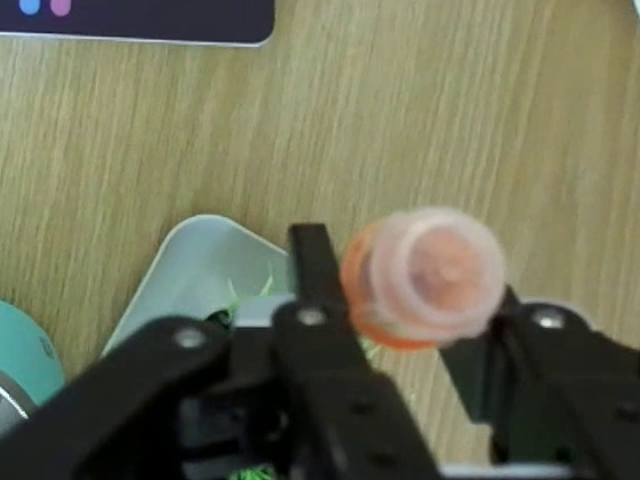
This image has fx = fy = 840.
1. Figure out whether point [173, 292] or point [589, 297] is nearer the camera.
point [173, 292]
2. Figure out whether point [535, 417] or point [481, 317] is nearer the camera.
point [535, 417]
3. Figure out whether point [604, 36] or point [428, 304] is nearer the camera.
point [428, 304]
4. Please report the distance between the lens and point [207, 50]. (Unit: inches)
about 15.1 in
